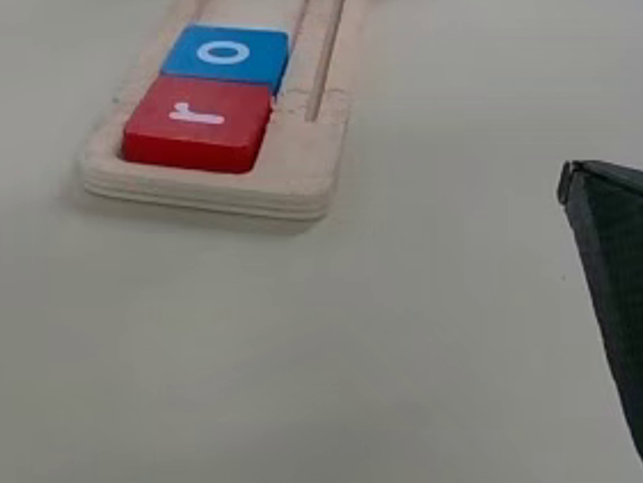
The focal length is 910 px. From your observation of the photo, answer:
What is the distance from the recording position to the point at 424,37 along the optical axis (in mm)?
266

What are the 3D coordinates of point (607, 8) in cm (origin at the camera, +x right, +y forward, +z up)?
(8.8, 28.6, 7.3)

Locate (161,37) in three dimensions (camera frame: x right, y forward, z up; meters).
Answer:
(-0.045, 0.244, 0.057)

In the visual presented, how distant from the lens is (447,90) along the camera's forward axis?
0.241 meters

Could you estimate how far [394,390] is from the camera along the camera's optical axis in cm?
15.6

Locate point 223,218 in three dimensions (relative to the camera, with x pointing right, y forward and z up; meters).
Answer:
(-0.021, 0.193, 0.005)

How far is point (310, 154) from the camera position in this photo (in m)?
0.200

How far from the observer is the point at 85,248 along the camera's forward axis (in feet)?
0.601

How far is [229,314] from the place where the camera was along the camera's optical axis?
170 millimetres

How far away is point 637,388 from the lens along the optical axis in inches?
3.73

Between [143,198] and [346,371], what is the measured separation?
0.064 meters

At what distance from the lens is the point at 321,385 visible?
15.6cm

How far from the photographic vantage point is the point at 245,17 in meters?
0.263
